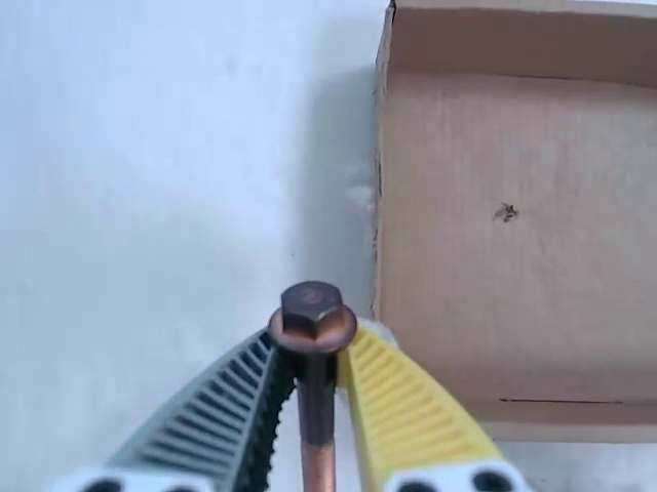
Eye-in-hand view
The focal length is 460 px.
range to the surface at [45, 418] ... 181mm
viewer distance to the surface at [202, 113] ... 213mm
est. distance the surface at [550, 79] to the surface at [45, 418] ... 263mm
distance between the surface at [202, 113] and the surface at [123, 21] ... 61mm
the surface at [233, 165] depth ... 208mm
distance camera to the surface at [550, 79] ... 220mm
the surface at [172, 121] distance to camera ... 211mm
